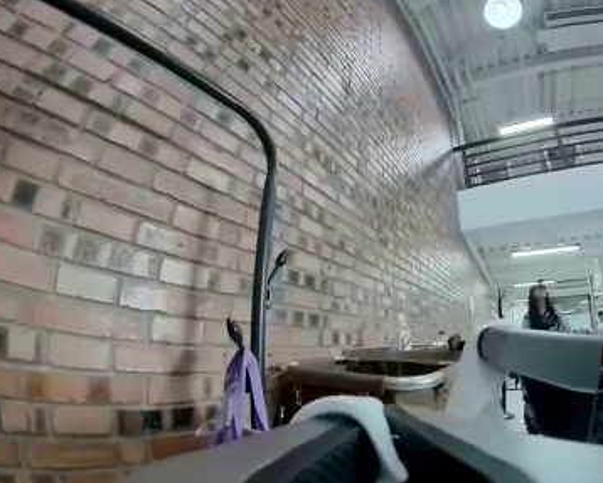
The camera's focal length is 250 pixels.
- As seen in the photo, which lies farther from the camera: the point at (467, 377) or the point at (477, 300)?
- the point at (477, 300)
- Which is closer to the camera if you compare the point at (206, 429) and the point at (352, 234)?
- the point at (206, 429)
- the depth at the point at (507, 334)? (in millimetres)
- ~112 mm
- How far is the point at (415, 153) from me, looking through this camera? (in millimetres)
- ~1878 mm
